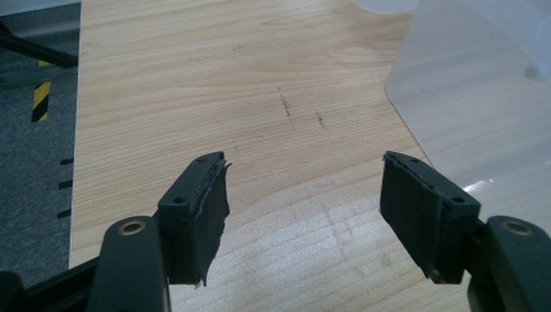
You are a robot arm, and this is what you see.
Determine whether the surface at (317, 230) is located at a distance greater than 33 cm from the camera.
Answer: No.
